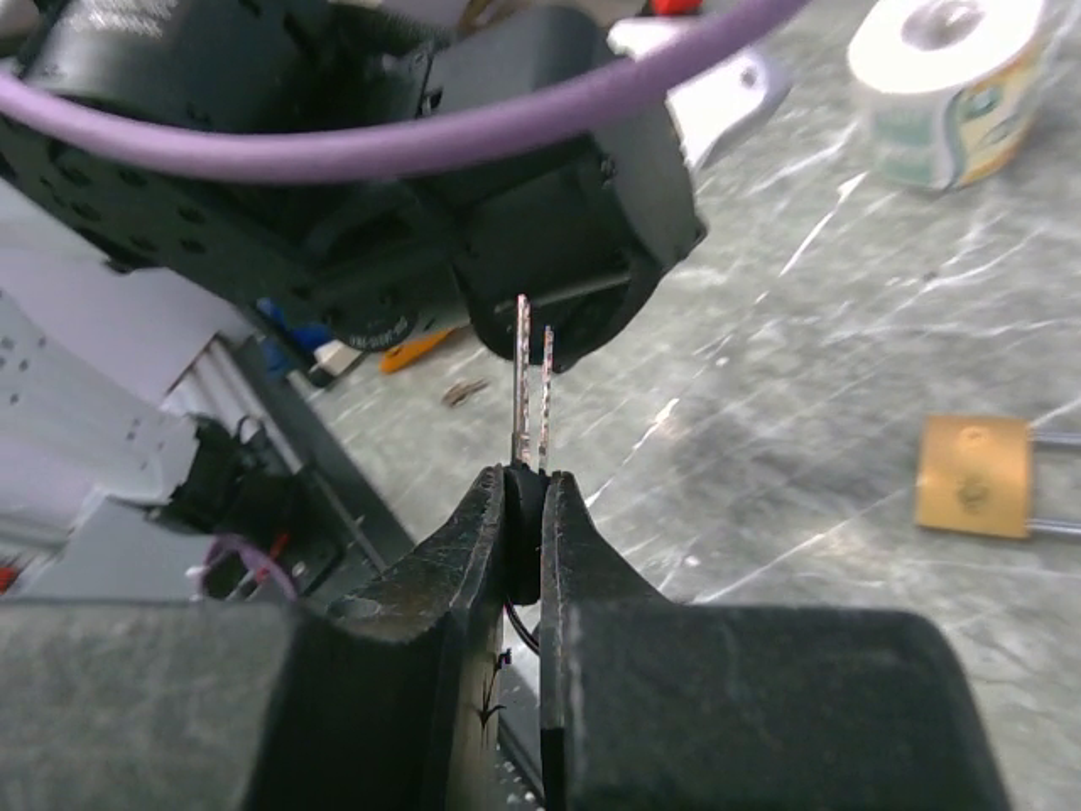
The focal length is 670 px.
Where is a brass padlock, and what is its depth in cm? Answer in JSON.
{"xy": [973, 482], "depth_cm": 35.3}
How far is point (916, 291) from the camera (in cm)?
42.8
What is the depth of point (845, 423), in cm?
41.5
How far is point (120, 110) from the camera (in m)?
0.135
